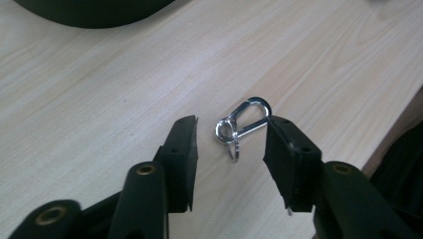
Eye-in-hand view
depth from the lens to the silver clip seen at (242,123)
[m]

0.163 m

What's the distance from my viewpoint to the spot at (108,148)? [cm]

14.2 cm

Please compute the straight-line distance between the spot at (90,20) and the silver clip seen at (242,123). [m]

0.129 m

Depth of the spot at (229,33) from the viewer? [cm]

17.8 cm

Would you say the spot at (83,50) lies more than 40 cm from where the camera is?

Nope

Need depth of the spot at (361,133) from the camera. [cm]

18.0 cm

